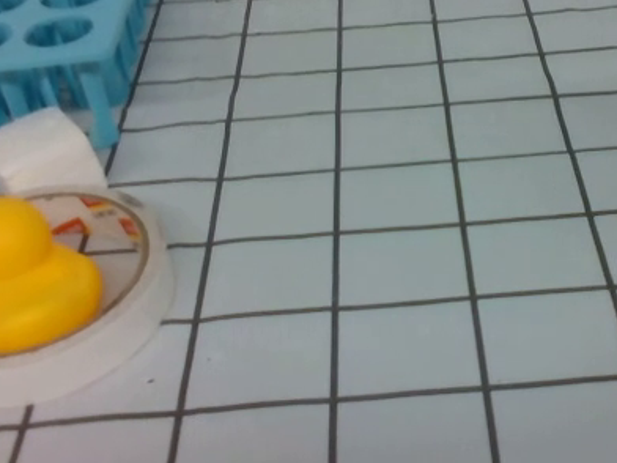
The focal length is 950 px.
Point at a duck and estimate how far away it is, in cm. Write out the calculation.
Pixel: (29, 293)
Opposite edges: (27, 202), (27, 350)
Size in the image = 350 - 202 = 148 px
True size: about 4.8 cm
Depth = focal length * true size / size in the image = 950 * 4.8 / 148 = 30.8 cm
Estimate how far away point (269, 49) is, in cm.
44.6
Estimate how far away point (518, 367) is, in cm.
29.9
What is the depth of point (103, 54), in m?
0.357
